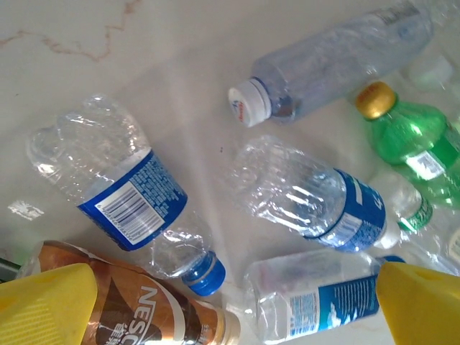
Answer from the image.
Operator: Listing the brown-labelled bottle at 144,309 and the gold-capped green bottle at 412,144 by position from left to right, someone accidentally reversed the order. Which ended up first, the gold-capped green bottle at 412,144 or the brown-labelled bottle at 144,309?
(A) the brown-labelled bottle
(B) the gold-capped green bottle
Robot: B
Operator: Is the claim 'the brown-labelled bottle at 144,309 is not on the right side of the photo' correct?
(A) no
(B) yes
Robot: B
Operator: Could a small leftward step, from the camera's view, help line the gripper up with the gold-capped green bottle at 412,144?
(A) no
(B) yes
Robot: A
